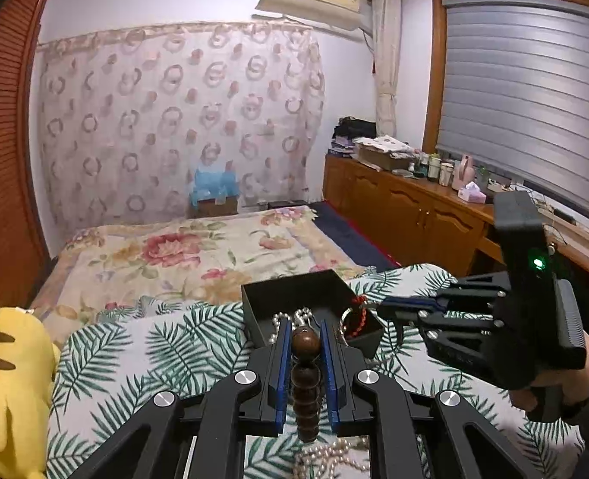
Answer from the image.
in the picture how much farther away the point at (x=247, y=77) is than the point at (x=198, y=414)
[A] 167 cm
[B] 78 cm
[A]
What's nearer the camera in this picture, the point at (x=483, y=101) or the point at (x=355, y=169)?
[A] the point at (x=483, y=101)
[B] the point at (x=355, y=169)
[A]
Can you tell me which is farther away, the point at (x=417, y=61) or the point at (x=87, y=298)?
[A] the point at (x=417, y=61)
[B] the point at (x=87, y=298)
[A]
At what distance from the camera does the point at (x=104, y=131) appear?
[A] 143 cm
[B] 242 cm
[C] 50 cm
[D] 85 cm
[A]
